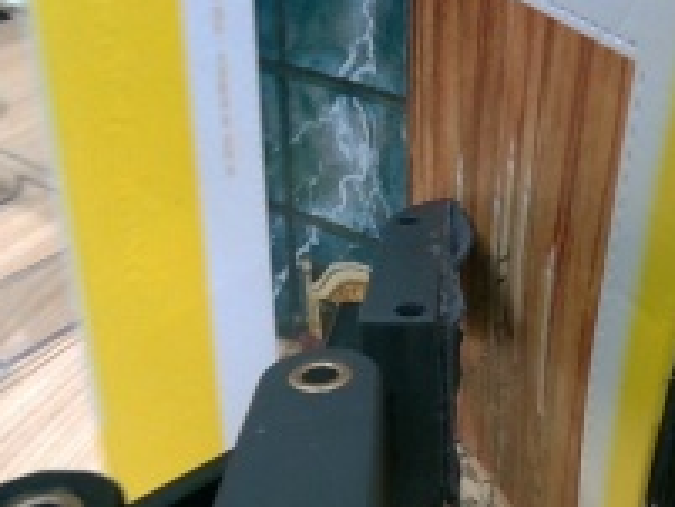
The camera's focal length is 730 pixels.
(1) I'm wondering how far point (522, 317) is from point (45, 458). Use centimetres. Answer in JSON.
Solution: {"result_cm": 18.9}
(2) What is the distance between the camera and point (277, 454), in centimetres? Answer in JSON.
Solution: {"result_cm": 6.6}
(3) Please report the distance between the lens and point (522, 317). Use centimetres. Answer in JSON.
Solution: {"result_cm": 9.5}
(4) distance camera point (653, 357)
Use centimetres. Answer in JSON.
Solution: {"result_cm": 7.8}
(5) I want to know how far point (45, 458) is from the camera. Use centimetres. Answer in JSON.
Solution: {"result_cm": 23.8}
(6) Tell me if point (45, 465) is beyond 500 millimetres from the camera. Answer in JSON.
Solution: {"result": false}
